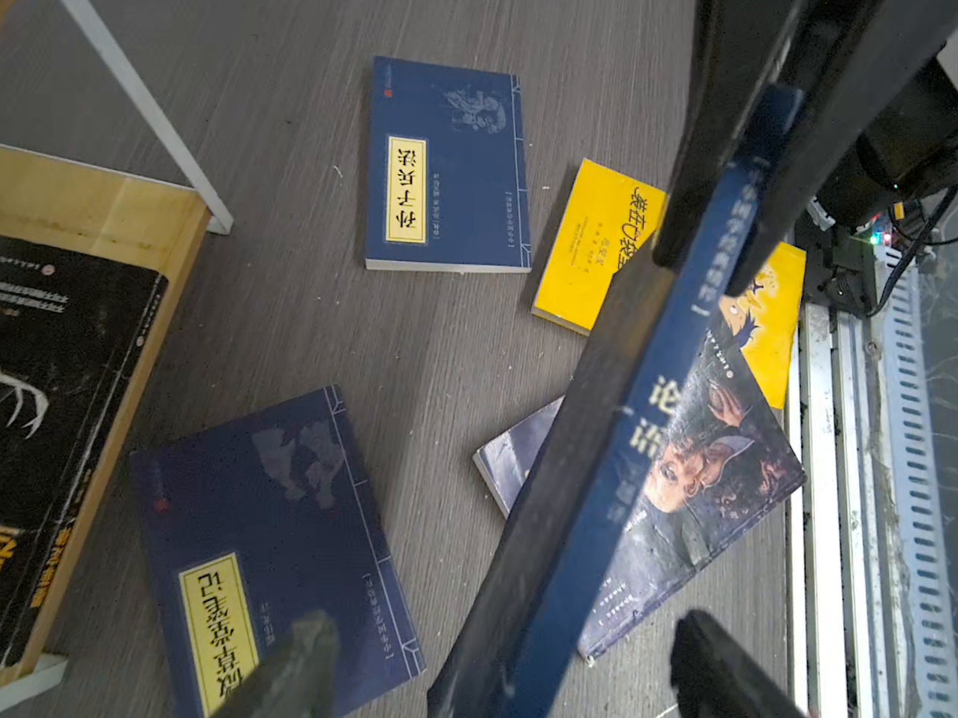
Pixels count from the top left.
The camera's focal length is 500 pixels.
Across the image, toward the yellow title label near <211, 586>, which way does the yellow cartoon book near <616, 208> need to go? Left or right?
Left.
Down or up in the picture: which way must the yellow cartoon book near <616, 208> go to end up at the yellow title label near <211, 586>?
Down.
Compared with the outermost navy book near <446, 117>, is the yellow title label near <211, 586> on the right or the left in the picture?
Left.
Would a 70 millimetres gap between the fingers be too small for the outermost navy book near <446, 117>? Answer yes or no.
Yes.
The outermost navy book near <446, 117> stays where it is. Does the yellow title label near <211, 586> need to move up or down in the image to get there?
Up.
